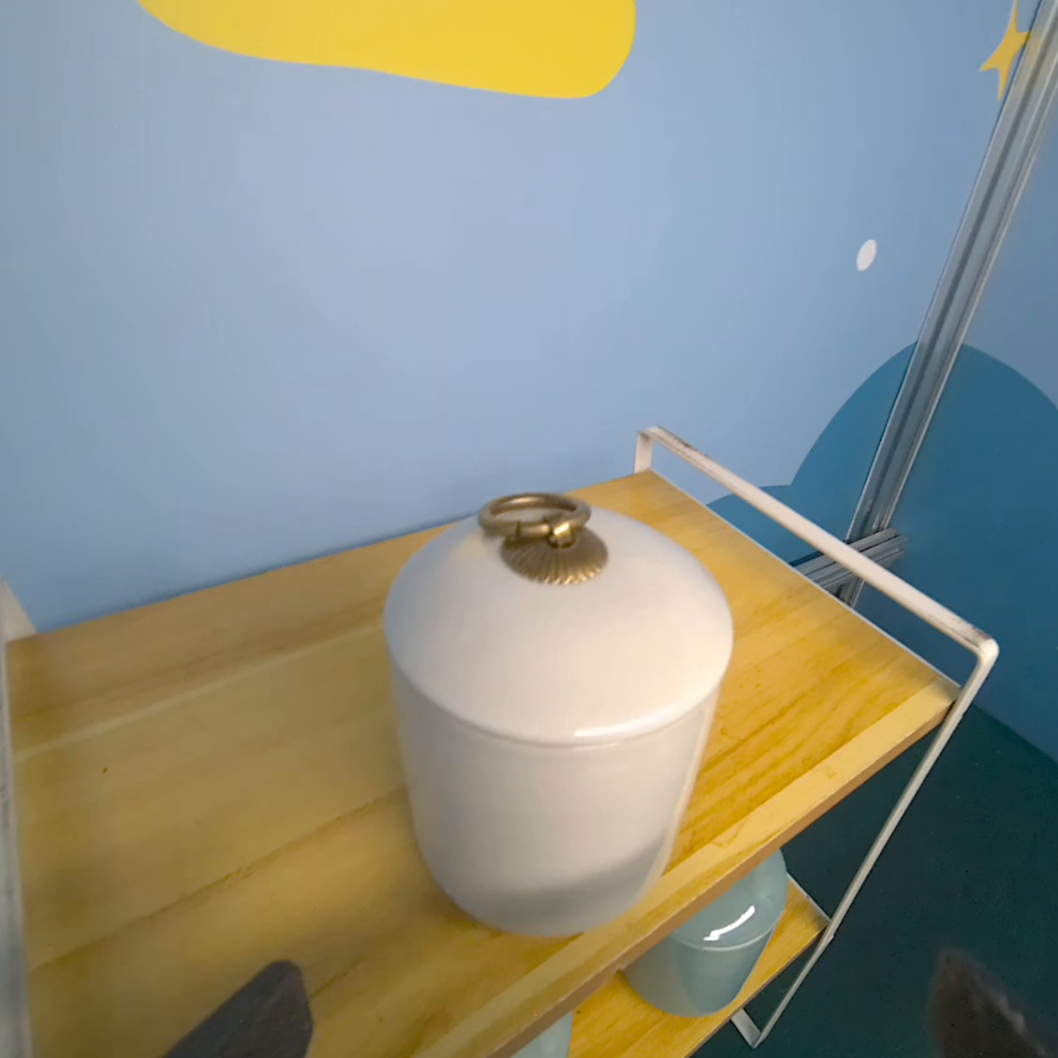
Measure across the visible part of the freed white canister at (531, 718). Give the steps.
True size ≈ 9.6 cm
Edges: (472, 915), (595, 510)
Size in the image = sqrt((595 - 472)^2 + (915 - 510)^2) = 423 px
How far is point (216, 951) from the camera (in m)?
0.15
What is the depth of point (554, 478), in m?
0.52
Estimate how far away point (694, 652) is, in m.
0.13
